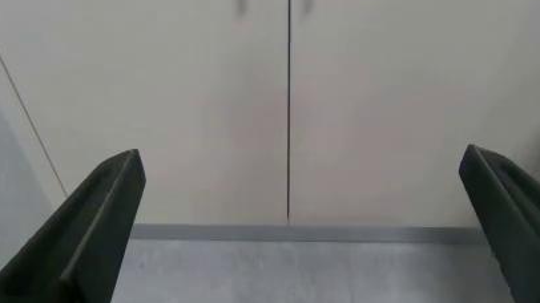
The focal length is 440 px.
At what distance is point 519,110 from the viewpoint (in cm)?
62.5

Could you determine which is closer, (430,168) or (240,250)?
(430,168)

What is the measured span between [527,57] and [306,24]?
0.30 meters

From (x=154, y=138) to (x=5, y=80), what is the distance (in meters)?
0.22

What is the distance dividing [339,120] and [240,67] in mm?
168

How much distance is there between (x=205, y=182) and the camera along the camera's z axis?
2.433ft

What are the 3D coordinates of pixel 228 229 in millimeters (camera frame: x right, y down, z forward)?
(-87, 162, 882)

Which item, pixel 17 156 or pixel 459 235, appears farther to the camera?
pixel 459 235

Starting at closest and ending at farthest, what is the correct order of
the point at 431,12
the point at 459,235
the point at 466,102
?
the point at 431,12 < the point at 466,102 < the point at 459,235

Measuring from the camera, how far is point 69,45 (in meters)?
0.59

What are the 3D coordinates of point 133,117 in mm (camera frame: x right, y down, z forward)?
(-207, -50, 660)

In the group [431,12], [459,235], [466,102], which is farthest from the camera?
[459,235]

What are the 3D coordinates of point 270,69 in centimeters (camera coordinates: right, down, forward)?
(0.0, -11.1, 60.3)

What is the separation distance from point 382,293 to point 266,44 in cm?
51.7

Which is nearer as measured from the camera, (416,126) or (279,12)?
(279,12)

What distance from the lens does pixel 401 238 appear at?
2.891 ft

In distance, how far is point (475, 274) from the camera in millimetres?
827

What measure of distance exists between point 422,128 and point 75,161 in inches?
22.11

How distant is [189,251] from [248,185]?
0.25 meters

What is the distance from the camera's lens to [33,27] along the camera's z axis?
57.6 cm

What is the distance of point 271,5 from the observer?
547 mm

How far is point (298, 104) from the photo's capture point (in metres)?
0.64

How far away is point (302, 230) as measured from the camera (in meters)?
0.88
